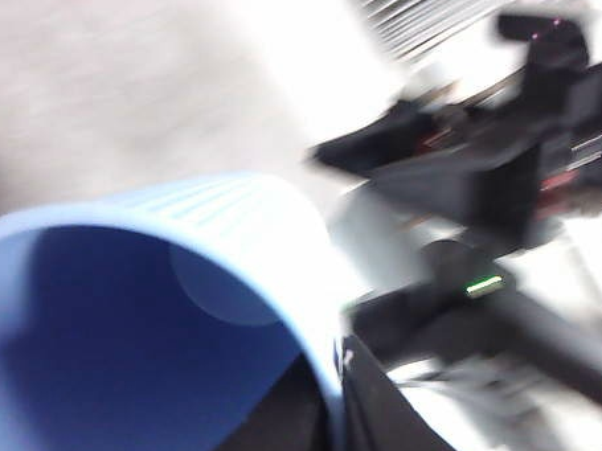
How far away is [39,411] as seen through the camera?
13.1 centimetres

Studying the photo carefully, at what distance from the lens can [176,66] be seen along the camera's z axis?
43.7cm

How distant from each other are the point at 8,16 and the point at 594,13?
11.87 inches

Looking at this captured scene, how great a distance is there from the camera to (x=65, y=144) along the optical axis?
0.342 meters

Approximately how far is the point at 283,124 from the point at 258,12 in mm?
118

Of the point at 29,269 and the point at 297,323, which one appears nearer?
the point at 297,323

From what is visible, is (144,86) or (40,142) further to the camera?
(144,86)

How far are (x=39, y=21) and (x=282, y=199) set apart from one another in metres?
0.248

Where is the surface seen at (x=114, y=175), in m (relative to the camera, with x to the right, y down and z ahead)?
(-0.109, -0.030, 0.360)

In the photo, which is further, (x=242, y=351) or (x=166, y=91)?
(x=166, y=91)

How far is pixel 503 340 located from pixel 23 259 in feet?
1.242

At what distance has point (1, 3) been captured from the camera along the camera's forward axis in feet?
1.120

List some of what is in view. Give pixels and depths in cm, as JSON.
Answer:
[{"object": "cup", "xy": [101, 382], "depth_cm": 15.0}]

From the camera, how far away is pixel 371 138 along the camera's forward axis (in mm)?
299

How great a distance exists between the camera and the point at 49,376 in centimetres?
13.7

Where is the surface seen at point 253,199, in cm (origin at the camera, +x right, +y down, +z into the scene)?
(-1.1, -0.6, 14.1)

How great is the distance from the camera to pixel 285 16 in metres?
0.599

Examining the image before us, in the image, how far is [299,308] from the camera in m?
0.090
